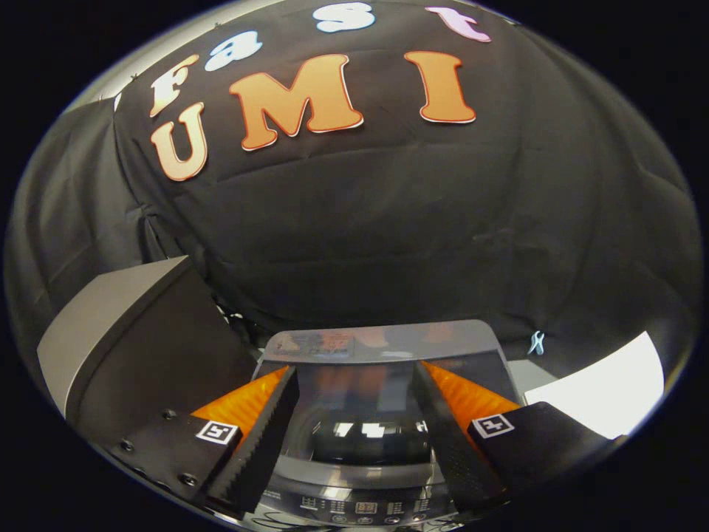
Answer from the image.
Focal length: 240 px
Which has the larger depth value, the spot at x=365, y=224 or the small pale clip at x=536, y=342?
The small pale clip at x=536, y=342.

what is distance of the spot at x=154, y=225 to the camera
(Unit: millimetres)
862mm.

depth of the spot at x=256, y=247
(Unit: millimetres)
861mm.

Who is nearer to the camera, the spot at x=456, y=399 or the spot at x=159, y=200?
The spot at x=456, y=399.

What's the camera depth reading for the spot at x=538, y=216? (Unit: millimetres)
615mm.

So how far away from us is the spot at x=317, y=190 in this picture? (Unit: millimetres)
678mm.

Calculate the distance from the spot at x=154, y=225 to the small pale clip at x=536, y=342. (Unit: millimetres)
1985mm.

